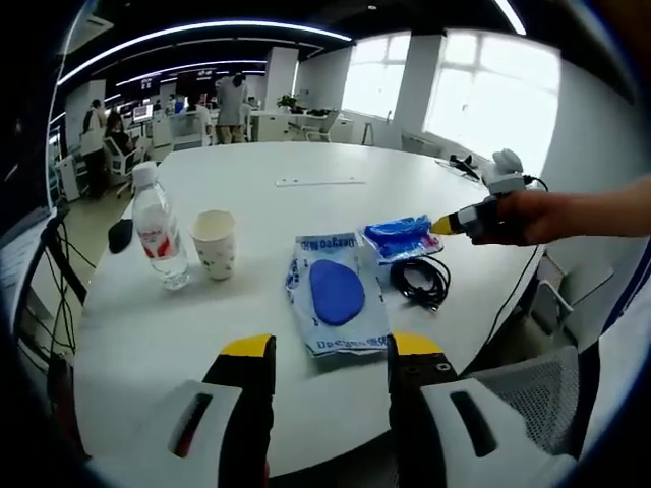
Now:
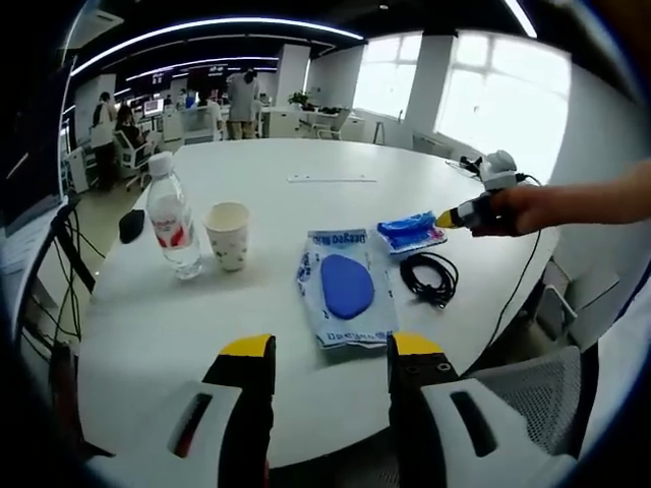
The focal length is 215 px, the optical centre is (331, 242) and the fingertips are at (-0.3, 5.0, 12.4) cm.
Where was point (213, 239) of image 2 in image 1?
[199, 249]
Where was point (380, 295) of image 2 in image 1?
[371, 300]
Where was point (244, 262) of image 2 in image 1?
[232, 271]
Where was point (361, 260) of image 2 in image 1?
[350, 265]
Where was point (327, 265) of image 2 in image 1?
[315, 271]
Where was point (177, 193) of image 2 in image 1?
[161, 203]
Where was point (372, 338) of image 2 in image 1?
[363, 345]
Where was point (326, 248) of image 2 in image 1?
[314, 253]
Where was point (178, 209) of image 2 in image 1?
[163, 220]
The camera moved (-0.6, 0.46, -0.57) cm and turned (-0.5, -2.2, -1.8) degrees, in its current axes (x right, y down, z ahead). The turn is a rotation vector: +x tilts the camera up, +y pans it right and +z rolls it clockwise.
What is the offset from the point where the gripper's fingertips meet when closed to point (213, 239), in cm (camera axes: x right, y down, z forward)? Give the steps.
In image 1: (199, 249)
Lens distortion: too large to triangulate
Depth by eye ≈ 24.6 cm
Right of the camera ≈ -15.3 cm
Down from the camera ≈ -0.4 cm
Offset = (right, down, depth) - fingertips = (-15.3, -0.4, 24.6) - (-0.3, 5.0, 12.4) = (-15.0, -5.4, 12.2) cm
Between the fingers? no
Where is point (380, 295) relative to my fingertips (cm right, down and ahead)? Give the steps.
In image 1: (371, 300)
Lens distortion: small
Without the rotation = (371, 300) rotated by (0.5, 2.2, 1.8) degrees = (378, 300)
Disparity in y = 300 - 295 = 5 px, too small to triangulate
Depth by eye ≈ 29.1 cm
Right of the camera ≈ 6.9 cm
Down from the camera ≈ 7.5 cm
Offset = (right, down, depth) - fingertips = (6.9, 7.5, 29.1) - (-0.3, 5.0, 12.4) = (7.2, 2.5, 16.7) cm
Between the fingers? no
